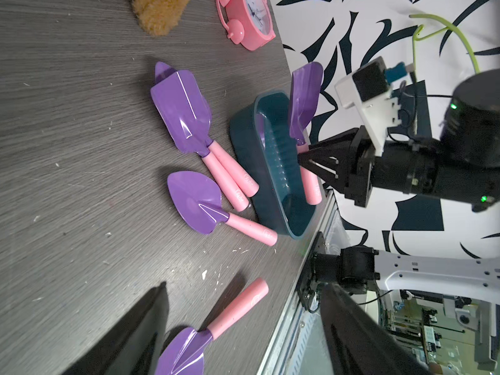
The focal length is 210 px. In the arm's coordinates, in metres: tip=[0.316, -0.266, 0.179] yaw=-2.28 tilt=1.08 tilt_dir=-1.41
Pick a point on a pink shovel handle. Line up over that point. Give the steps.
Pink shovel handle: at (257, 291)
Spot straight below the gripper: (240, 299)
Gap right in the image ≈ 0.193 m
Gap up in the image ≈ -0.040 m (measured in the arm's xy plane; from this camera angle, the point appears above the landing spot)
Image right, in the arm's axes = (cos(yaw), sin(yaw)) = (cos(-2.28), sin(-2.28)) = (-0.651, -0.759)
Image up, in the arm's axes = (-sin(yaw), cos(yaw)) = (0.759, -0.651)
Move = gap right × image right + gap up × image up = 0.193 × (-0.651, -0.759) + (-0.040) × (0.759, -0.651) = (-0.156, -0.120) m
New position = tip + move = (0.316, -0.266) + (-0.156, -0.120) = (0.160, -0.386) m
Length of the move = √((-0.156)² + (-0.120)²) = 0.197 m
Lined up before the move (within 0.02 m)? 0.197 ≥ 0.02, so no
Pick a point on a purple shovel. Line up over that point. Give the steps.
Purple shovel: at (182, 357)
Spot straight below the gripper: (240, 299)
Gap right in the image ≈ 0.090 m (measured in the arm's xy plane; from this camera angle, the point appears left of the landing spot)
Gap up in the image ≈ -0.093 m
Image right, in the arm's axes = (cos(yaw), sin(yaw)) = (cos(-2.28), sin(-2.28)) = (-0.651, -0.759)
Image up, in the arm's axes = (-sin(yaw), cos(yaw)) = (0.759, -0.651)
Move = gap right × image right + gap up × image up = 0.090 × (-0.651, -0.759) + (-0.093) × (0.759, -0.651) = (-0.129, -0.008) m
New position = tip + move = (0.316, -0.266) + (-0.129, -0.008) = (0.187, -0.274) m
Length of the move = √((-0.129)² + (-0.008)²) = 0.129 m
Lined up before the move (within 0.02 m)? 0.129 ≥ 0.02, so no
